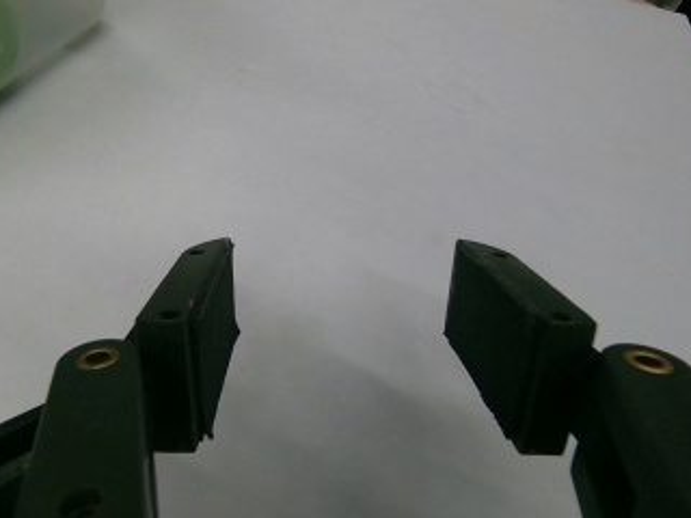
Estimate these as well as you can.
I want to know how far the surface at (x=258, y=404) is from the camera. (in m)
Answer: about 0.111 meters
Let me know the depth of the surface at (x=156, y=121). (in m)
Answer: about 0.167 meters
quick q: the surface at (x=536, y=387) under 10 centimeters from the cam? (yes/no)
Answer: yes
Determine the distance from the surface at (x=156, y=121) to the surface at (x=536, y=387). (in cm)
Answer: about 15.2 centimeters
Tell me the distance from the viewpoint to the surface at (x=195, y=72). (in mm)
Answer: about 190 millimeters
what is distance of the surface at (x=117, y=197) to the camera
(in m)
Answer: about 0.142 meters
